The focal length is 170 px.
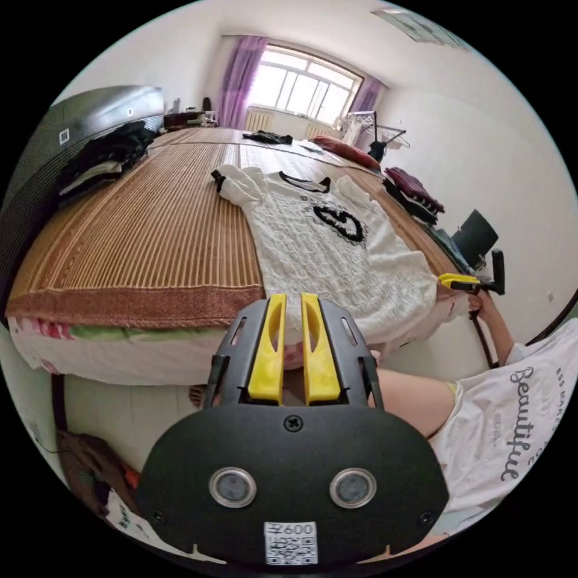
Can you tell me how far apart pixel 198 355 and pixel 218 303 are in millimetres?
92

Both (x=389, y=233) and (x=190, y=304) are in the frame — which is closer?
(x=190, y=304)

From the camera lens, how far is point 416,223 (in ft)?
2.746

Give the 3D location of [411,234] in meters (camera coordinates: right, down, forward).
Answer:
(0.609, -0.303, 0.698)

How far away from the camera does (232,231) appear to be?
36.4 centimetres

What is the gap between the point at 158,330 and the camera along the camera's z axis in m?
0.206

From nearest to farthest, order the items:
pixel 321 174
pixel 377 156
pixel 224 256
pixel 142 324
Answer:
pixel 142 324, pixel 224 256, pixel 321 174, pixel 377 156

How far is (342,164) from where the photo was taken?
1.108 m

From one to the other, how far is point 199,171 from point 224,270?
1.750 feet

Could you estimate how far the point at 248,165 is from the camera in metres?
0.626

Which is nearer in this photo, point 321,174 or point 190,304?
point 190,304

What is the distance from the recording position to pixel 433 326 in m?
0.541

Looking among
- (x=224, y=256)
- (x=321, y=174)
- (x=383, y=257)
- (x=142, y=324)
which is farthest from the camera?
(x=321, y=174)

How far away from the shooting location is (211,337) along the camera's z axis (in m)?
0.239

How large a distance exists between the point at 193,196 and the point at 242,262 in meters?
0.305

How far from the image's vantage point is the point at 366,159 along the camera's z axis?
141.1cm

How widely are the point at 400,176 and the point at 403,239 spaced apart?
2.084ft

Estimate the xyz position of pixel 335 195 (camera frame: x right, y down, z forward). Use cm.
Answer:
(19.6, -43.1, 65.5)

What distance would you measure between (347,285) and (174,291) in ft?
1.114

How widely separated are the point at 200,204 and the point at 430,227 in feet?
4.342

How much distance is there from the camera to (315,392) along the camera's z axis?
6.3 cm

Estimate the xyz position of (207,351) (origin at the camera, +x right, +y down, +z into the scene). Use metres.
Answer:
(-0.133, 0.091, 0.242)
